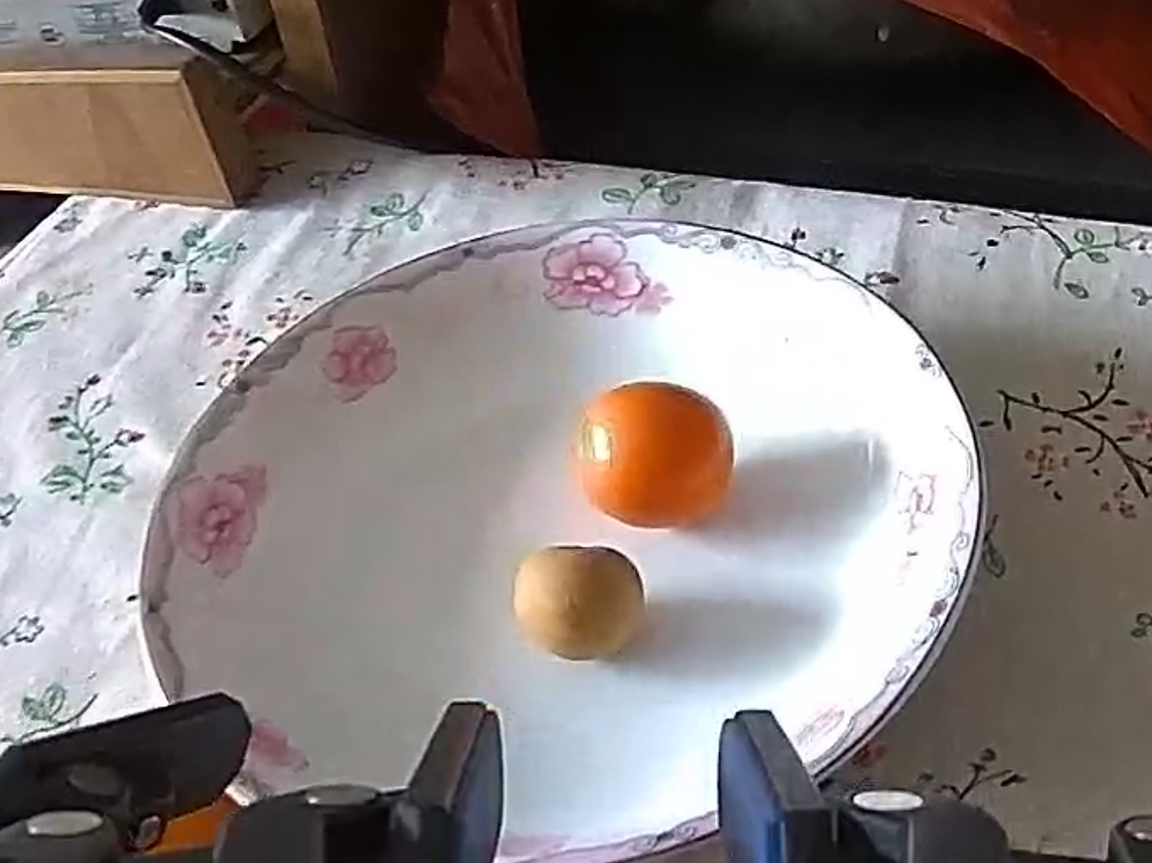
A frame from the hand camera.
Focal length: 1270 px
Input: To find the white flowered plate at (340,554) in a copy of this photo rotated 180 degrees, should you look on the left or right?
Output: right
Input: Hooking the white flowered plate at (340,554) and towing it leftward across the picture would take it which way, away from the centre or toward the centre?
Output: away from the centre
